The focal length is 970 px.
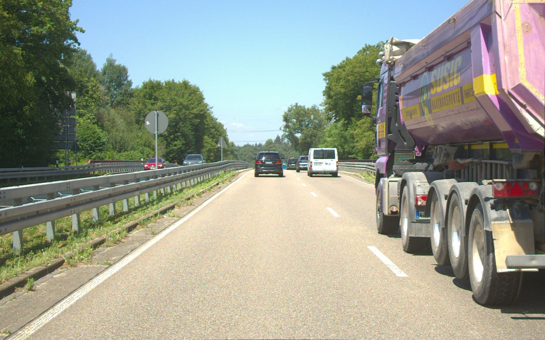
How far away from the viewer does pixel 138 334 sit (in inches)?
323

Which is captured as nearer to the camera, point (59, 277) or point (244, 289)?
point (244, 289)

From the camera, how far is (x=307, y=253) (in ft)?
49.3

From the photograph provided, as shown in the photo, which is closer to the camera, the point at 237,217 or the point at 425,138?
the point at 425,138

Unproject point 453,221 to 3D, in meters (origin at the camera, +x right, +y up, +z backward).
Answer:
(2.20, -0.65, -11.69)

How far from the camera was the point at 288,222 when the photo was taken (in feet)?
72.0

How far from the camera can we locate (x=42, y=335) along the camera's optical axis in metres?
8.10

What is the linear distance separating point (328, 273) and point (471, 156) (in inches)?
95.5

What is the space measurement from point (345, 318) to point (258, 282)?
2.60m

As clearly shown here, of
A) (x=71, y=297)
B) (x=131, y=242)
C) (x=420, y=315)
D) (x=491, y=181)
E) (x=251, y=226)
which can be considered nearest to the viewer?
(x=420, y=315)

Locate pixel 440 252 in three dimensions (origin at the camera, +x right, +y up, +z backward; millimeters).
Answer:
(2378, -1205, -13659)

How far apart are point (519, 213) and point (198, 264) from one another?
20.2 ft

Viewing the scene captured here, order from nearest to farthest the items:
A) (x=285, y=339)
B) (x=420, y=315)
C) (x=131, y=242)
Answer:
(x=285, y=339), (x=420, y=315), (x=131, y=242)

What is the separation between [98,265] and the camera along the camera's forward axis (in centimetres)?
1300

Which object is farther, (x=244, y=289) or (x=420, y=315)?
(x=244, y=289)

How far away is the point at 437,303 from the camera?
1016 centimetres

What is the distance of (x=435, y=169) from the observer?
665 inches

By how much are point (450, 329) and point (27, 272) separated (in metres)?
4.98

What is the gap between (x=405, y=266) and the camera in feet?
44.1

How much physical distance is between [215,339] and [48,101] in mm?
56007

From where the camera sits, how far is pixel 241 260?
1401 cm

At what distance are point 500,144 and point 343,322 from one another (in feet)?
12.2

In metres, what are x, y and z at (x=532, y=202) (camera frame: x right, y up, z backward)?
(2.22, -0.31, -8.26)
